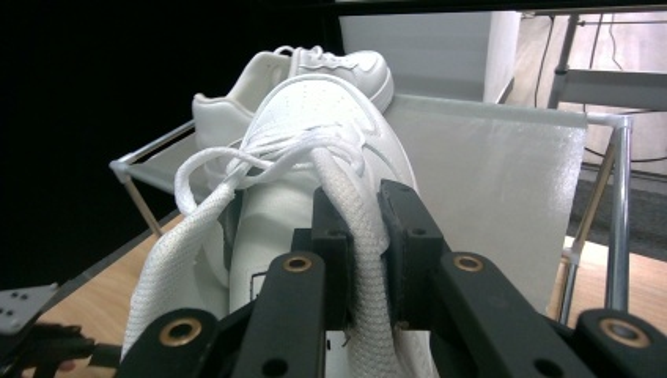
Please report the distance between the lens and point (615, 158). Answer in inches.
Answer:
10.9 in.
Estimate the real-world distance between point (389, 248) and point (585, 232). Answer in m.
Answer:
0.421 m.
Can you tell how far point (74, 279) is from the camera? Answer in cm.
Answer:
122.7 cm.
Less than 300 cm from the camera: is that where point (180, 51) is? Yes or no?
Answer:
Yes.
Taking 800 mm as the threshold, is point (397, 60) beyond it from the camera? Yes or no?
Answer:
Yes.
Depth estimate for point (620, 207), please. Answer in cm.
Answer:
23.5 cm.
